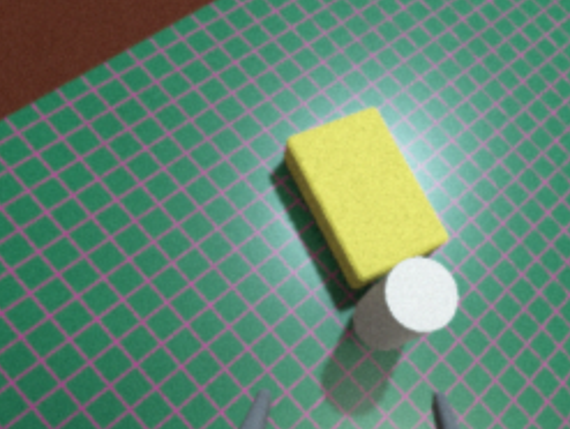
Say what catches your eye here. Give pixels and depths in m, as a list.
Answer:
- sponge (363, 197): 0.338 m
- cylinder (407, 305): 0.271 m

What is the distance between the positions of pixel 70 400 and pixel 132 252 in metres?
0.087

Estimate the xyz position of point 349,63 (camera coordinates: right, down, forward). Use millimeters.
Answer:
(48, -108, 408)

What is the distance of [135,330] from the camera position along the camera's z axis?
0.327m

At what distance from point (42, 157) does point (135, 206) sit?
0.197 feet

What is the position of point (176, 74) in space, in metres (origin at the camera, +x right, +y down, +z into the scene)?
(-0.069, -0.091, 0.388)

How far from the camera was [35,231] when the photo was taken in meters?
0.342

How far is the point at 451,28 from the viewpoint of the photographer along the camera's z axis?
430mm

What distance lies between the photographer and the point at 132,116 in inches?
14.74

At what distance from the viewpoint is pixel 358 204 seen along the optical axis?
336 mm

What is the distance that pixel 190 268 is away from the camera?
343mm

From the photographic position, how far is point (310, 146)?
1.135ft

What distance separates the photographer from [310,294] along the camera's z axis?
0.345 metres
